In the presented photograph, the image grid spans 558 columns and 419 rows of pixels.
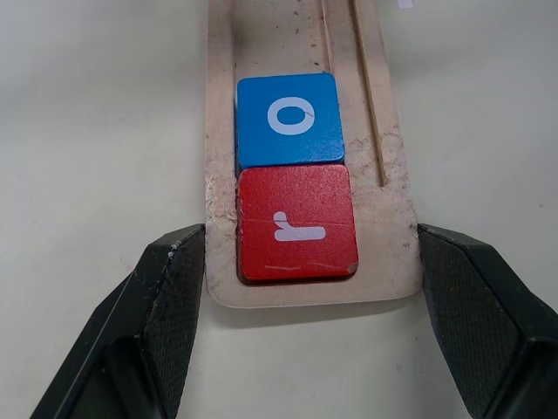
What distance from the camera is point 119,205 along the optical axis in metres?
0.113

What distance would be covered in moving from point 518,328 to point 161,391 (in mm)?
67

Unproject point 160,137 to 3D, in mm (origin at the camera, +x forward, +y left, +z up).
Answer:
(119, 41, 25)

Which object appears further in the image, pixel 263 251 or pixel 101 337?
pixel 263 251

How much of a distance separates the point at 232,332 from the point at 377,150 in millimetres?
69

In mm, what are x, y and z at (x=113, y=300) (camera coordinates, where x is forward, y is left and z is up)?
(66, 32, -17)

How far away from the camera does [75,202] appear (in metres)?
0.116

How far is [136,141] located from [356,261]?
8.4 cm

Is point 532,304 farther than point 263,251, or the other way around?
point 263,251

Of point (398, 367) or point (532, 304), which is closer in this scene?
point (532, 304)

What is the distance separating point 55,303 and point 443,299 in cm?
11.1

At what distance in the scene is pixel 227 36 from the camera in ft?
0.415

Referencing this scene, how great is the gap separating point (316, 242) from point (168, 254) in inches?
1.53

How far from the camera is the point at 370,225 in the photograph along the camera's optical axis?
10.0 centimetres

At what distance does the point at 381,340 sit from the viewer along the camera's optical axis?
96mm

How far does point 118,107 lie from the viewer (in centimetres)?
12.5

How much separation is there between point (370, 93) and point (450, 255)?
6.0 cm

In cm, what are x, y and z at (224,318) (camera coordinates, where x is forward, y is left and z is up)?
(9.9, 1.5, -3.0)

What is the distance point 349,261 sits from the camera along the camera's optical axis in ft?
0.306

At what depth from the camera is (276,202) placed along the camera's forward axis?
0.098 meters

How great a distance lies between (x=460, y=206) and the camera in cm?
10.4
